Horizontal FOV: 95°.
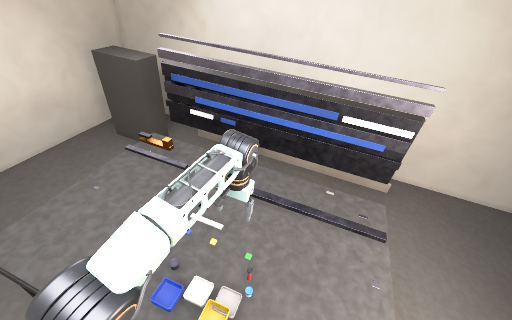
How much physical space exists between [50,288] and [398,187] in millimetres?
3194

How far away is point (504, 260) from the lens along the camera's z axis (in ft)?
6.994

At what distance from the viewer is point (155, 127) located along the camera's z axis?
294.2 centimetres

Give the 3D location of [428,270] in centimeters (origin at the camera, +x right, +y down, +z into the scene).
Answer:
(145.6, 93.3, 198.4)

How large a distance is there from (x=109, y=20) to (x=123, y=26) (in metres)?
0.164

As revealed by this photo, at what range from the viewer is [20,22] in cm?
223.3

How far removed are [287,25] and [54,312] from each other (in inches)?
107.06

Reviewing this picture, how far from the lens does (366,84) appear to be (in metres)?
2.460

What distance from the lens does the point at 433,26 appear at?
6.649 ft

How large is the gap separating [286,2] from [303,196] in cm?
199.3

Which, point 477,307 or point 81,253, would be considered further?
point 477,307

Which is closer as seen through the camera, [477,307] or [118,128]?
[477,307]

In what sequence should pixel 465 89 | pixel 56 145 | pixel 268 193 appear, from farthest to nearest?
pixel 56 145, pixel 465 89, pixel 268 193

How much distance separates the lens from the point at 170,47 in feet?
10.032

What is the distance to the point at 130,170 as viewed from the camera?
1.459m

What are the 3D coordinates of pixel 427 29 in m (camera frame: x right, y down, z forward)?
(1.497, -1.139, 2.051)

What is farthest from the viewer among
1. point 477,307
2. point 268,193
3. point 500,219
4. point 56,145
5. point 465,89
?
point 56,145

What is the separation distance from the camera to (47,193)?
7.415 feet

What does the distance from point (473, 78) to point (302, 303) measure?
2.501 meters

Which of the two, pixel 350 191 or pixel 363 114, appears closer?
pixel 363 114

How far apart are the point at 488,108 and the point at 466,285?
1.597 m

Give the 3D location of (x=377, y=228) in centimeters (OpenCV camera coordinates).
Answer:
(65.9, 37.2, 127.5)

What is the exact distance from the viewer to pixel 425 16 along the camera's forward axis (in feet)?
6.597
